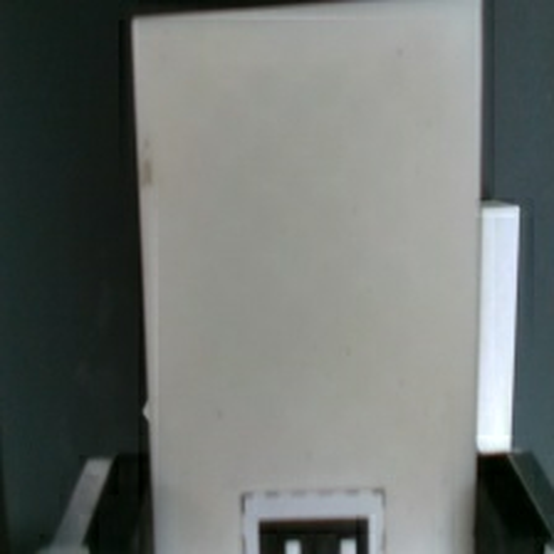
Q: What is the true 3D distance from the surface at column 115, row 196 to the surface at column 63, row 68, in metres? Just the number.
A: 0.055
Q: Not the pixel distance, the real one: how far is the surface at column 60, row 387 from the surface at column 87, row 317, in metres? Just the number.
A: 0.035
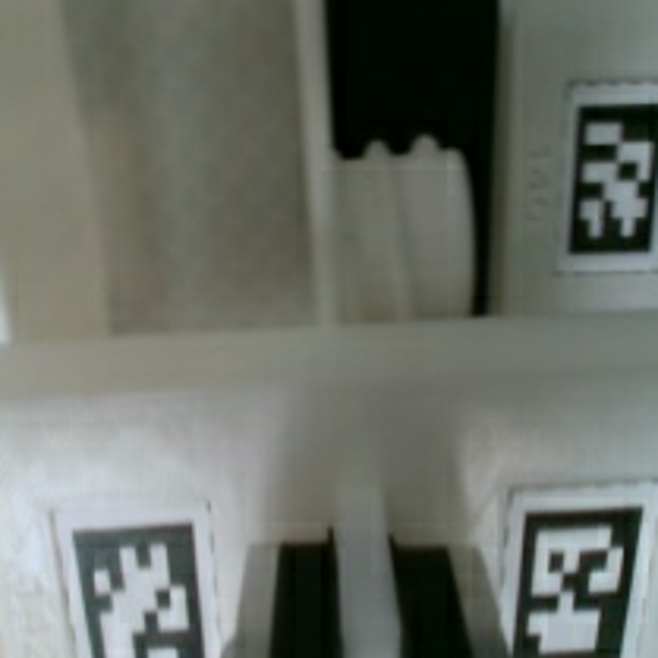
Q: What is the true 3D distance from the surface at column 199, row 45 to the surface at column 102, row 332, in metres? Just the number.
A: 0.049
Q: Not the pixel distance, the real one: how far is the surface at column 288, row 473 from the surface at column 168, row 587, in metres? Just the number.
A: 0.021
